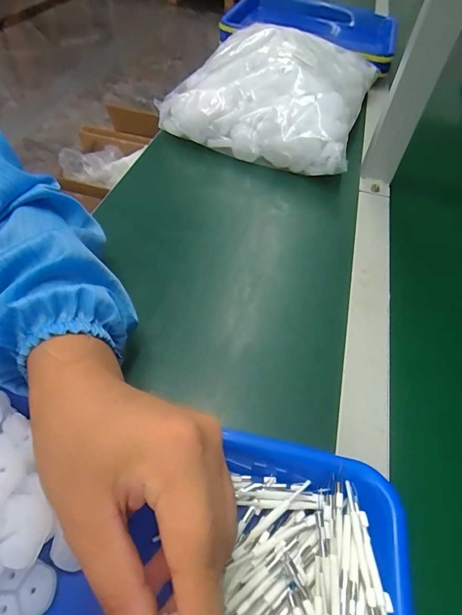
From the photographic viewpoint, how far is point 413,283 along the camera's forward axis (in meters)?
0.658

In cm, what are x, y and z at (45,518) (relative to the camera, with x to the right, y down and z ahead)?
(-10.4, 11.8, 20.6)

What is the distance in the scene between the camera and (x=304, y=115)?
1.528 ft

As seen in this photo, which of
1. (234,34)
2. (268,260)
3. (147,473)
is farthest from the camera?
(234,34)

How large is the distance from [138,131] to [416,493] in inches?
41.36

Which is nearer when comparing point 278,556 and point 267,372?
point 278,556

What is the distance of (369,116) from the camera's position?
26.88 inches

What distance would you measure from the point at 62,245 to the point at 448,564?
31.22 inches

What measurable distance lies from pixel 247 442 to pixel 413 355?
57.1cm

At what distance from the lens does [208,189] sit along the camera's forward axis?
48.3cm

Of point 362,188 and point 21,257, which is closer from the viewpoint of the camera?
point 21,257

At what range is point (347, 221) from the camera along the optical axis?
44.9cm

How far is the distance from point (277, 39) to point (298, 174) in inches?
8.28

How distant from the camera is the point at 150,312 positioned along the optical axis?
0.349 meters

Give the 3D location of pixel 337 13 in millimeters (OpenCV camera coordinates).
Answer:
(214, -591, 742)

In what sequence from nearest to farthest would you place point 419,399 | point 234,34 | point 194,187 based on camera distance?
point 194,187
point 234,34
point 419,399

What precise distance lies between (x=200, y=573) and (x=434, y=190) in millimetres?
638

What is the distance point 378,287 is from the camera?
38.4cm

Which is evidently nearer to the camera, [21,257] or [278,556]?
[278,556]

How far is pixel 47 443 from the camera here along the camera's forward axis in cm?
18.5

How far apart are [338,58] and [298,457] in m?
0.564

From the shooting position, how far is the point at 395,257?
658 mm

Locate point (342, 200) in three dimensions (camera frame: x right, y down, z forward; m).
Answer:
(0.141, -0.136, 0.467)
